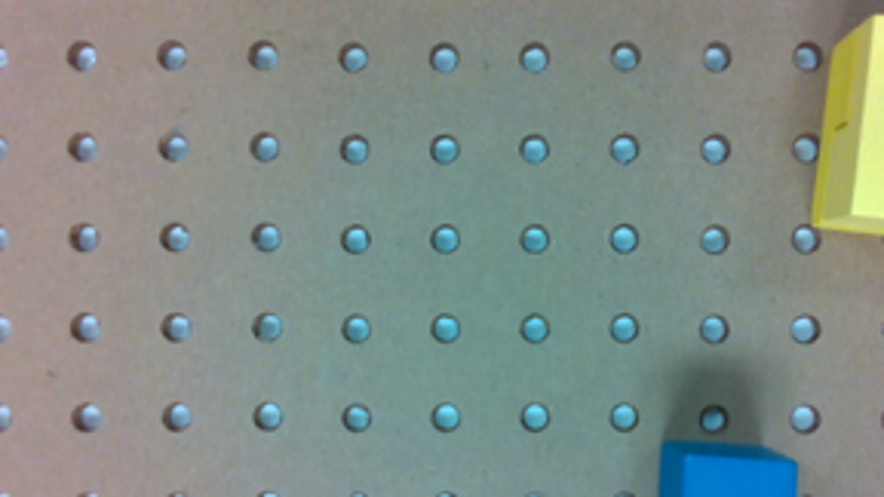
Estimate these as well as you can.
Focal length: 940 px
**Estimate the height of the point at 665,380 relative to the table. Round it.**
0.00 m

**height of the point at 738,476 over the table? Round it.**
0.03 m

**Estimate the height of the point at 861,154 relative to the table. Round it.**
0.03 m

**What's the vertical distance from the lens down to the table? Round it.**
0.27 m

